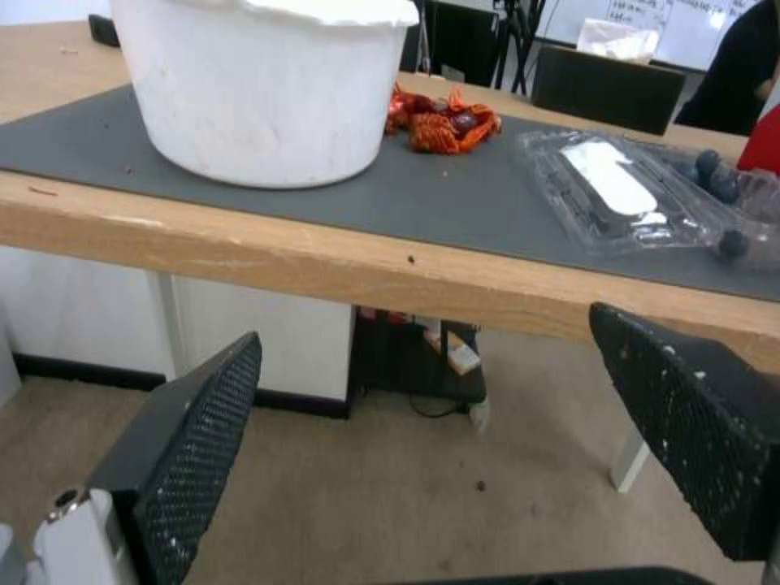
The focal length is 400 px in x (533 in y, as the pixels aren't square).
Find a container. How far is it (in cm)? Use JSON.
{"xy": [261, 92], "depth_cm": 23.2}
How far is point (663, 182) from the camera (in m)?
0.314
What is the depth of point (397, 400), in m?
1.256
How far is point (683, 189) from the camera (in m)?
0.306
